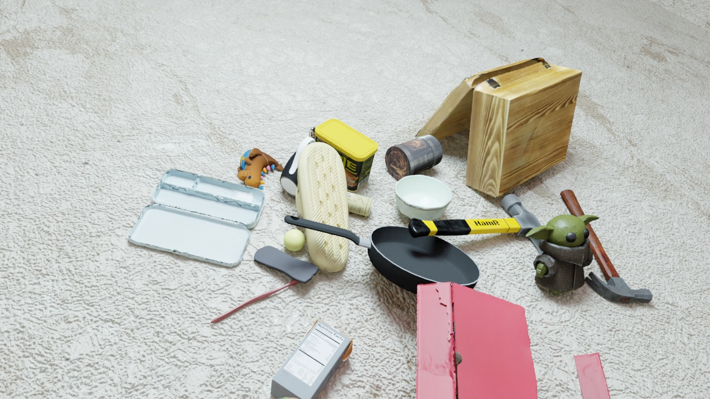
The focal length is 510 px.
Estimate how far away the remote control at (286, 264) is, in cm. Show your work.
Opposite edges: (257, 249), (313, 276)
Physical size parallel to the image plane ~ 10.9 cm
Apparent size = sqrt((313 - 257)**2 + (276 - 249)**2) = 62 px
Depth = focal length * physical size / apparent size = 510 * 10.9 / 62 = 89.7 cm
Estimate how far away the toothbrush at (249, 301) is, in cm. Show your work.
Opposite edges: (210, 322), (296, 281)
Physical size parallel to the image plane ~ 15.9 cm
Apparent size = sqrt((296 - 210)**2 + (322 - 281)**2) = 95 px
Depth = focal length * physical size / apparent size = 510 * 15.9 / 95 = 85.4 cm
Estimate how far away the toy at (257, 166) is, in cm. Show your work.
Opposite edges: (237, 175), (283, 167)
Physical size parallel to the image plane ~ 9.7 cm
Apparent size = sqrt((283 - 237)**2 + (175 - 167)**2) = 47 px
Depth = focal length * physical size / apparent size = 510 * 9.7 / 47 = 105.3 cm
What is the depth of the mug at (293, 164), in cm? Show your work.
Opposite edges: (309, 136), (288, 193)
Physical size parallel to the image plane ~ 12.3 cm
Apparent size = sqrt((309 - 288)**2 + (193 - 136)**2) = 61 px
Depth = focal length * physical size / apparent size = 510 * 12.3 / 61 = 102.8 cm
